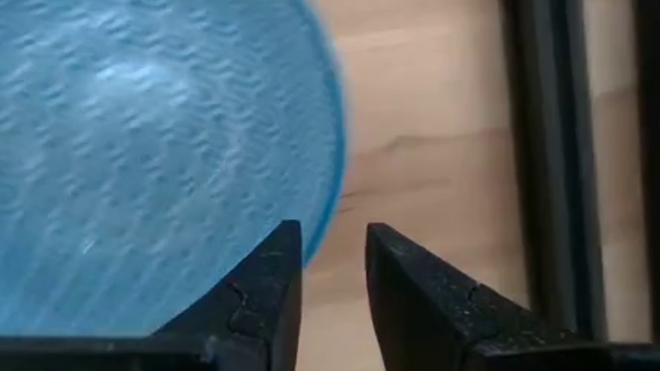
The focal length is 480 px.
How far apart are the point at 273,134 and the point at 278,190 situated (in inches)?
0.82

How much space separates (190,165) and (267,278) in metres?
0.11

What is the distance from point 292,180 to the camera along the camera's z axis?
17.7 centimetres

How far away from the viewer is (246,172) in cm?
17.3

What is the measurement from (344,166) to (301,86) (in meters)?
0.03

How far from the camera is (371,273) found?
0.257ft

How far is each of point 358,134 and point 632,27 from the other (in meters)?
0.11

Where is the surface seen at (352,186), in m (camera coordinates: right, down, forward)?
(0.008, 0.000, 0.184)

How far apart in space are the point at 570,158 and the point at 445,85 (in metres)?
0.05

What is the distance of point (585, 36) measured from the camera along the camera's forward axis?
17.8cm

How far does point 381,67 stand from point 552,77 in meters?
0.06

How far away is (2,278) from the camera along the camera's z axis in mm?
161

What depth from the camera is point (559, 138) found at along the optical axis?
182mm

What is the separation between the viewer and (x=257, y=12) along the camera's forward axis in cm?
16.5

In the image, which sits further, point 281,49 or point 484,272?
point 484,272

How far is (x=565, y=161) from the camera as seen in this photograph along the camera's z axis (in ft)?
0.61

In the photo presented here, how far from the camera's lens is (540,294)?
20.1 cm

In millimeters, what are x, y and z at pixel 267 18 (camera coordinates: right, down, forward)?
(-22, -59, 166)

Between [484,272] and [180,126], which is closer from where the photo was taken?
[180,126]

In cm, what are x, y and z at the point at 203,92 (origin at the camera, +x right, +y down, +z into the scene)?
(-4.5, -3.3, 16.5)
